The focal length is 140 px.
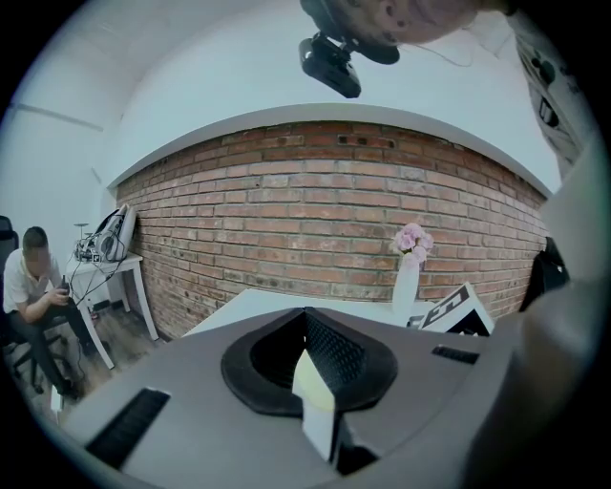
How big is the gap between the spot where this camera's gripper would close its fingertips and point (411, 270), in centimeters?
42.2

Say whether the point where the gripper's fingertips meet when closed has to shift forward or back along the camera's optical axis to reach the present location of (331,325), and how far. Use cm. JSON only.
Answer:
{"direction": "back", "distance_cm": 4.0}

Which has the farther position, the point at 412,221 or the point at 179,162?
the point at 179,162

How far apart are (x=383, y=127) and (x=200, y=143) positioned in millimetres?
873

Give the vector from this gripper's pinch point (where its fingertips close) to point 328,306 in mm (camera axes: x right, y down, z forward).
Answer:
(78, 179, 379)

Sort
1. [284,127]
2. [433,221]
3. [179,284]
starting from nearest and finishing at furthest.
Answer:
1. [433,221]
2. [284,127]
3. [179,284]

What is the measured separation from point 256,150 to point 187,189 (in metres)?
0.435

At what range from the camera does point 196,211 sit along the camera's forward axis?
0.609 m

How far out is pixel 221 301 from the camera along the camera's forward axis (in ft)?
2.036

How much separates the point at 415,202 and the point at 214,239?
85.6cm

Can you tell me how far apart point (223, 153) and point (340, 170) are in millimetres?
535

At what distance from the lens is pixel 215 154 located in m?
0.566

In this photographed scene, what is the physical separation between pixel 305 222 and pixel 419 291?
0.534 meters

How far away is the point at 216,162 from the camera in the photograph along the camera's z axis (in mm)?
569

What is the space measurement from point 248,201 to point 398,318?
0.709m

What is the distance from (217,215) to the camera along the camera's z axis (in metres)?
0.588

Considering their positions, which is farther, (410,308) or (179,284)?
(179,284)

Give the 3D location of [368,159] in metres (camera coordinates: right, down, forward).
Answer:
(0.238, -0.305, 0.467)

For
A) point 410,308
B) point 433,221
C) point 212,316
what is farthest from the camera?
point 433,221

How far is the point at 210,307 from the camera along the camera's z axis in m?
0.637

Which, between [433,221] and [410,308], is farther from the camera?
[433,221]

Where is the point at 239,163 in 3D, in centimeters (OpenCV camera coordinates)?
(-28.7, -34.1, 55.1)

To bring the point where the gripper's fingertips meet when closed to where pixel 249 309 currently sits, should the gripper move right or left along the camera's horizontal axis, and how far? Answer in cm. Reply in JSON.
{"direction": "left", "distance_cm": 18.9}

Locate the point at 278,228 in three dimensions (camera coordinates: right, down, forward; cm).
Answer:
(-10.3, -5.0, 54.6)

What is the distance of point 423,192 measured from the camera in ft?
1.452

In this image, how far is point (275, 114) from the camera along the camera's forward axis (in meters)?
0.401

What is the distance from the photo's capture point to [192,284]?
2.126ft
